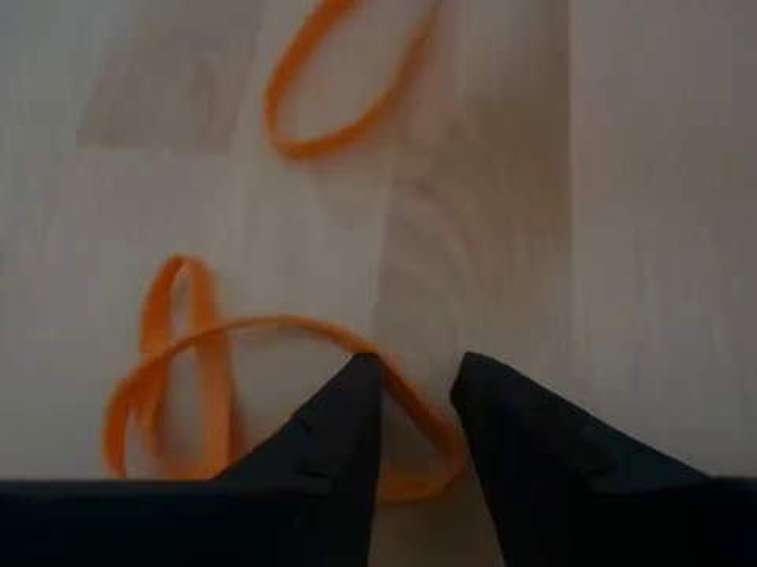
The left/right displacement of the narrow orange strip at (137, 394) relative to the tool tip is 6 cm left.
